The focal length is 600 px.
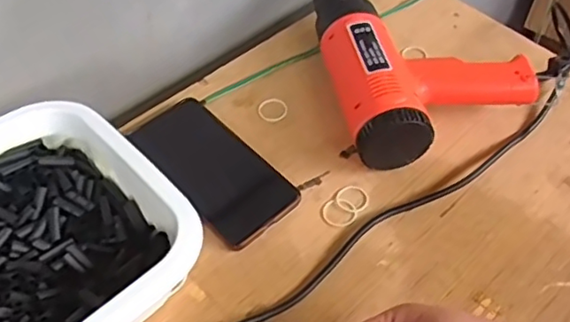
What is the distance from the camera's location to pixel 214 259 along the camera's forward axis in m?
0.519

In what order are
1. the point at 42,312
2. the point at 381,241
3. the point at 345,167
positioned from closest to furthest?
the point at 42,312 < the point at 381,241 < the point at 345,167

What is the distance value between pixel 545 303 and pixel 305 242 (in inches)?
7.97

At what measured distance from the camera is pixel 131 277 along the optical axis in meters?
0.464

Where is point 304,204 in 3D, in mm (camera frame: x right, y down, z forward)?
(20, 38, 543)

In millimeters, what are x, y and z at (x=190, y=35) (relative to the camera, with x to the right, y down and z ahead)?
(-100, -140, 683)

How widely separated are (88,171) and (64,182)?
19 millimetres

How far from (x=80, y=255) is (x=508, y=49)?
0.479 m

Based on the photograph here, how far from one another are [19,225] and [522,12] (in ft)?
3.776

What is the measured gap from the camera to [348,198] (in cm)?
54.4

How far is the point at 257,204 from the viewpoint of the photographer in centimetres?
69.1

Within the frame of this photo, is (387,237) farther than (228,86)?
No

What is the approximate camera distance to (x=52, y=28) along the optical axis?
57.7 centimetres

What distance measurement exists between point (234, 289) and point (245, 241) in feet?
0.145

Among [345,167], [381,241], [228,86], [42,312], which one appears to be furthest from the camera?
[228,86]

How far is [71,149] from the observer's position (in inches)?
21.01

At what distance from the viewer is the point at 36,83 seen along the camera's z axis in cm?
58.8

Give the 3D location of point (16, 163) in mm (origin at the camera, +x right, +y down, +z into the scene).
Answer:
(-205, 0, 510)

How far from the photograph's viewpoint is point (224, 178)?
0.673 m

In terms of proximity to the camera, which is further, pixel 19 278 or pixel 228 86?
pixel 228 86

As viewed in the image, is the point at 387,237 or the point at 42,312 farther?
the point at 387,237

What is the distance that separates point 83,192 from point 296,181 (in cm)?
17.5

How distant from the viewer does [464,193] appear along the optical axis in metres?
0.532
